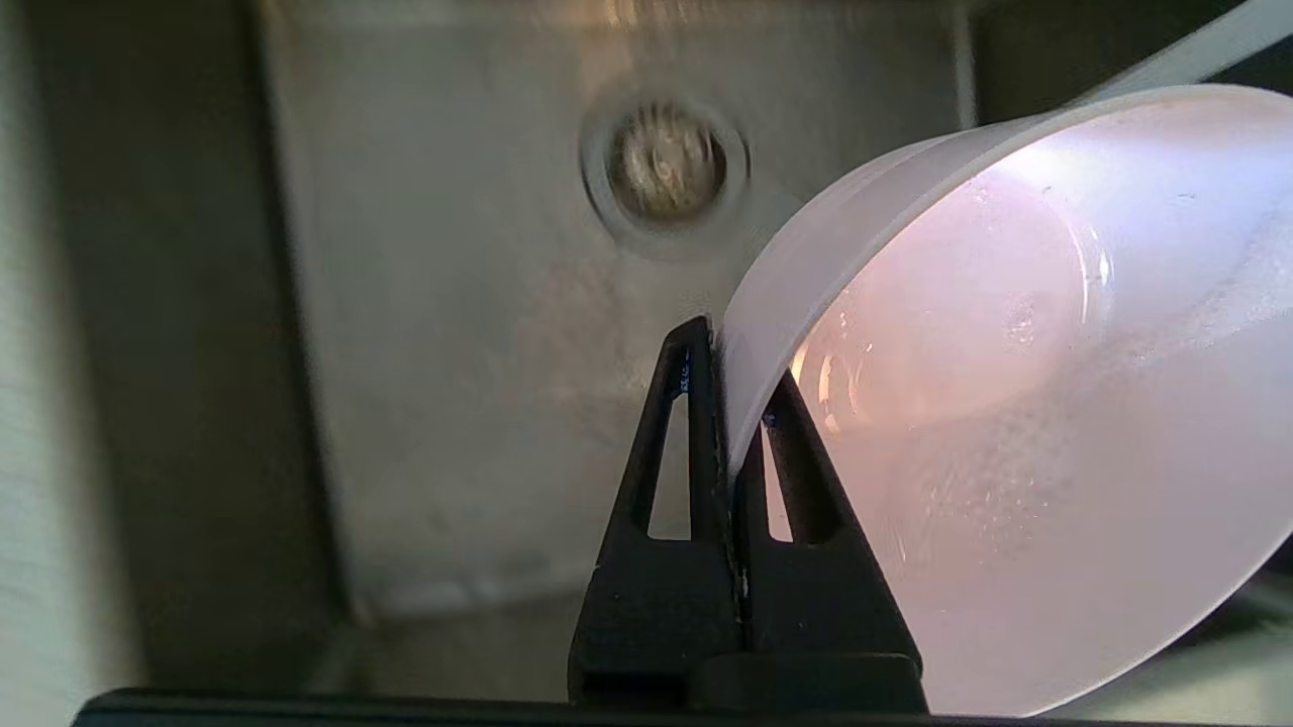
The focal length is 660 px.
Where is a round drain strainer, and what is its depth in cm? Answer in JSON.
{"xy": [665, 166], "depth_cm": 43.4}
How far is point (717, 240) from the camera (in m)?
0.448
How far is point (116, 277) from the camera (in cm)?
22.3
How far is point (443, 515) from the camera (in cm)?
42.1
